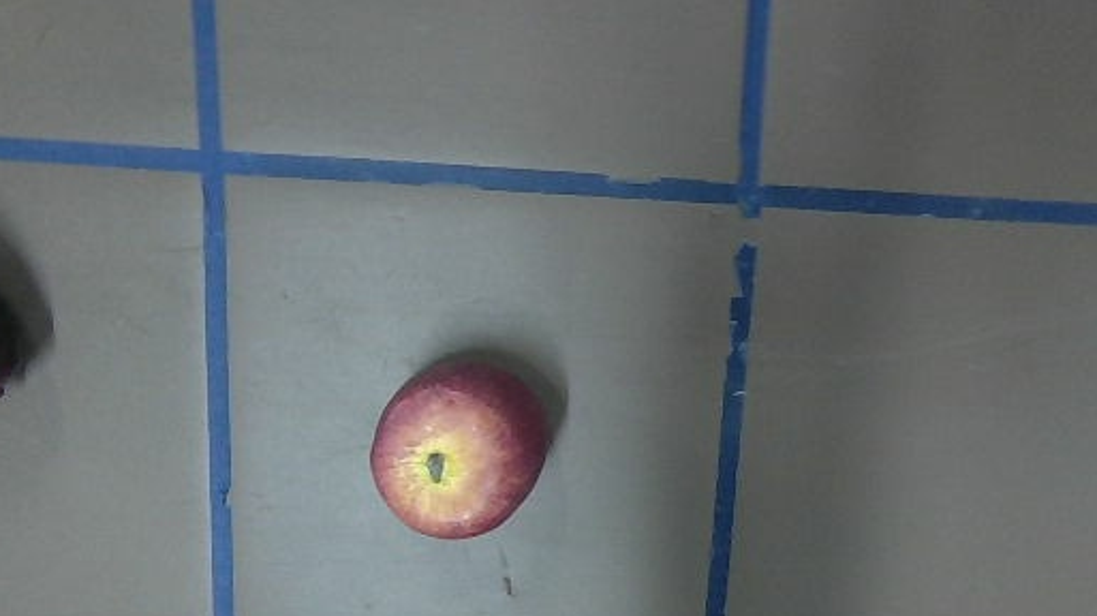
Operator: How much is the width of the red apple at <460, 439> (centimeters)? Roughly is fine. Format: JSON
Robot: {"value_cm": 8}
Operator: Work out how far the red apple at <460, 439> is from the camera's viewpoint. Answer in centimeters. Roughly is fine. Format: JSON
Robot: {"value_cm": 41}
